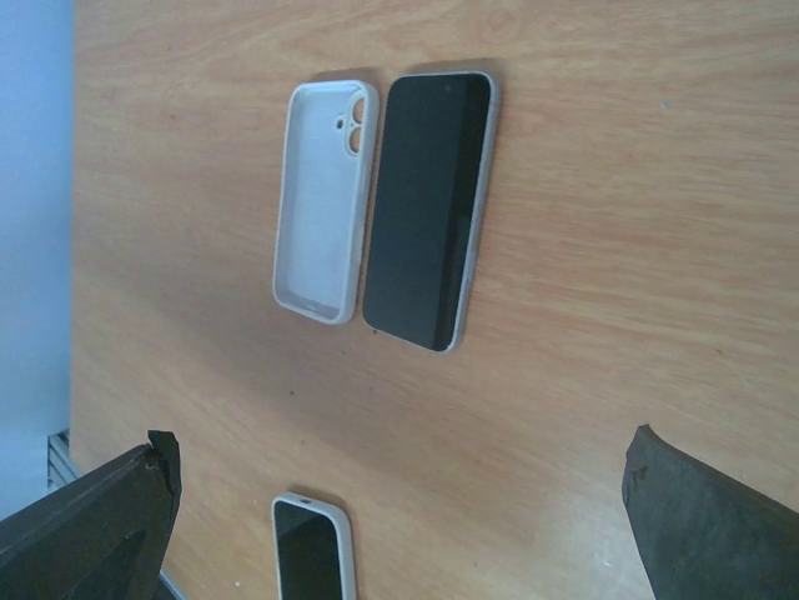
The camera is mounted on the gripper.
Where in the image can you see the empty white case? (326, 200)
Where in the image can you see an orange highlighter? no orange highlighter visible
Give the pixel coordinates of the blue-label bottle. blue-label bottle not found
